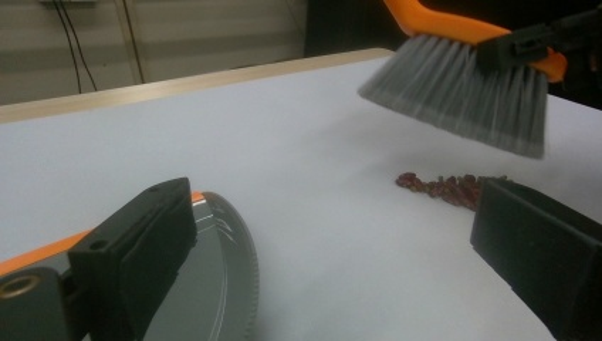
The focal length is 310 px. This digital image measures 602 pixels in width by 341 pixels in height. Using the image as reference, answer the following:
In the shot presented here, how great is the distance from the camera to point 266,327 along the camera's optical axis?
0.544ft

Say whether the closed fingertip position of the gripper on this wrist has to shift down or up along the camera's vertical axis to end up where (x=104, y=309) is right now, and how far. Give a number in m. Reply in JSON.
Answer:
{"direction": "down", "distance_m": 0.018}

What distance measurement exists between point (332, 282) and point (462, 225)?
12.0 cm

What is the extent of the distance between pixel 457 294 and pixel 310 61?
484 millimetres

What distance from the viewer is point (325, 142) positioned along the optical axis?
320mm

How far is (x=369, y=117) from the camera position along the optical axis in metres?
0.38

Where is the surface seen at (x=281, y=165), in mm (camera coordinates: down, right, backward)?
(-5, -18, -282)

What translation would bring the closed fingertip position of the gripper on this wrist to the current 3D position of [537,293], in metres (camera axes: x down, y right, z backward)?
(0.021, 0.045, 0.043)

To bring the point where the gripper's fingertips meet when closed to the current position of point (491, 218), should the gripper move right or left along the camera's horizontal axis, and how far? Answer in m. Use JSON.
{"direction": "right", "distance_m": 0.042}

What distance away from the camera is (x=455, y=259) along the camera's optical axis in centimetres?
21.2

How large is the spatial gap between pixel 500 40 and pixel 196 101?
0.31 m

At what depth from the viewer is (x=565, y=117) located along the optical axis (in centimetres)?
42.5

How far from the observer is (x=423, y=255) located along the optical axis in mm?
213

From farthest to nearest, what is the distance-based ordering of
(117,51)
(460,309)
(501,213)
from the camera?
(117,51), (460,309), (501,213)

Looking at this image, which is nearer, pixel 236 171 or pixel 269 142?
pixel 236 171

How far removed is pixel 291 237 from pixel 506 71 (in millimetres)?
191

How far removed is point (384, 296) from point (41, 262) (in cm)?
20.3

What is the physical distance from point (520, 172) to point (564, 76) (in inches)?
4.48

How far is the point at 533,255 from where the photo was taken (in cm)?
7.1

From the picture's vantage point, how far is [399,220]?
238mm

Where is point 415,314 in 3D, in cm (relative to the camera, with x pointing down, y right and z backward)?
(8.4, 6.6, -17.8)

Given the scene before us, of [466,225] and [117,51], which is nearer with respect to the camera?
[466,225]

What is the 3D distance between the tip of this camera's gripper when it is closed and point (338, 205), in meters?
0.14

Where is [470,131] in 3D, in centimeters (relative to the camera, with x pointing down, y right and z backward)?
(-2.9, 12.5, -22.7)

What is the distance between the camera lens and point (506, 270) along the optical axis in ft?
0.26

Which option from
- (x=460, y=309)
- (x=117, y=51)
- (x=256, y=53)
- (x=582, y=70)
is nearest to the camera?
(x=460, y=309)

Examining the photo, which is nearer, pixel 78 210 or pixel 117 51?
pixel 78 210
